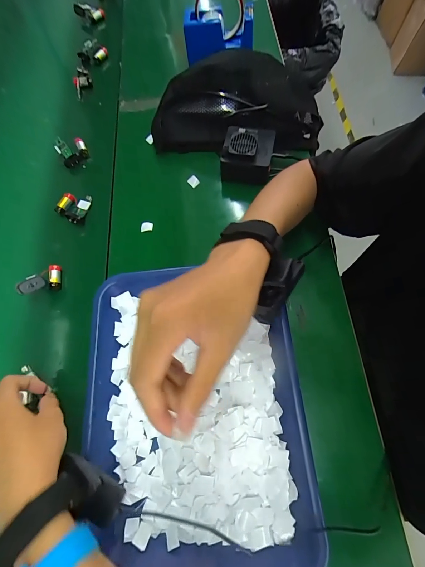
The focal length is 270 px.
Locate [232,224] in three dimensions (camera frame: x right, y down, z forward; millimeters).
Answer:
(19, -55, 249)

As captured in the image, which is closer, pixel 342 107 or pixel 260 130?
pixel 260 130

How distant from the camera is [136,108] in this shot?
53.7 cm

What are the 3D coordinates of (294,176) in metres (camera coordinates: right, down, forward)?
(0.099, -0.128, 0.320)

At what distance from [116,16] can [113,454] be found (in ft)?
3.050

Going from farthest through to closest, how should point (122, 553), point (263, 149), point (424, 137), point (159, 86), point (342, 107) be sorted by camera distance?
point (342, 107) → point (159, 86) → point (263, 149) → point (122, 553) → point (424, 137)

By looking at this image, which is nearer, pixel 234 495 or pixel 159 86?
pixel 234 495

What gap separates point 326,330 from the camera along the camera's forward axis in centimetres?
36.0

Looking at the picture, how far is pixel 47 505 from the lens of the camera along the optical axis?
0.712ft

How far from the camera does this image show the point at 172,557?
27.4 cm

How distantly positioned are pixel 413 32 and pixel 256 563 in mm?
2357

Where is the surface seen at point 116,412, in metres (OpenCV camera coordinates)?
(-0.119, 0.160, 0.332)

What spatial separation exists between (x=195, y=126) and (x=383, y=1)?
2.476 metres

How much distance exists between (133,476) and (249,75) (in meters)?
0.622

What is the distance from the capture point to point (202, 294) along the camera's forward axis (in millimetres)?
177

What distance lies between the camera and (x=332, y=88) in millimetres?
1570

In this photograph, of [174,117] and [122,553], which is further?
[174,117]

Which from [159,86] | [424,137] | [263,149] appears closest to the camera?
[424,137]

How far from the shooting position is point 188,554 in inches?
10.76

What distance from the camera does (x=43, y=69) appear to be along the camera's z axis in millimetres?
820

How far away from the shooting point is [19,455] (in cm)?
23.5

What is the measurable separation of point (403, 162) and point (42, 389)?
0.448 m

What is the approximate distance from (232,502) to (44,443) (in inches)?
7.76
